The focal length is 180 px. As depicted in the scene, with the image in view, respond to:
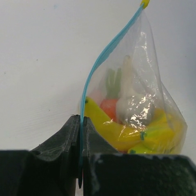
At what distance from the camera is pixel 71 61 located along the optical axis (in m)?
0.40

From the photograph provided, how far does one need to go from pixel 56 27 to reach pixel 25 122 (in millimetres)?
247

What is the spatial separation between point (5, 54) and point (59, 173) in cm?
41.8

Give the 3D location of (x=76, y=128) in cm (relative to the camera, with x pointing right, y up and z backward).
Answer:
(-1.5, -2.0, -11.6)

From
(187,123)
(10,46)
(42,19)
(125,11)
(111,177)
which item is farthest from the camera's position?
(125,11)

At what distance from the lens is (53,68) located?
393 mm

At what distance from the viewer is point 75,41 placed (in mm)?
426

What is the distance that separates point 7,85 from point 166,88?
1.132 ft

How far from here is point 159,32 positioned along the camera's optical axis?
18.05 inches

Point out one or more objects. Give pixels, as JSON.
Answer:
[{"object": "light blue zipper", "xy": [103, 56]}, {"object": "bag", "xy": [141, 96]}]

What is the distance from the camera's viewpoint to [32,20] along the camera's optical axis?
1.437ft

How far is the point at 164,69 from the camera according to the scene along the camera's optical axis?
0.42 metres

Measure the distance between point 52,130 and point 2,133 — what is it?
0.10 m

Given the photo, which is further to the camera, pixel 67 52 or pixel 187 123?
pixel 67 52

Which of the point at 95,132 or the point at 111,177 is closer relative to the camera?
the point at 111,177

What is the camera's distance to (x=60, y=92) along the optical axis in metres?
0.37

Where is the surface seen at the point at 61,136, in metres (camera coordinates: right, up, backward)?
(-0.020, -0.021, -0.098)

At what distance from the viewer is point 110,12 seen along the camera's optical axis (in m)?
0.47
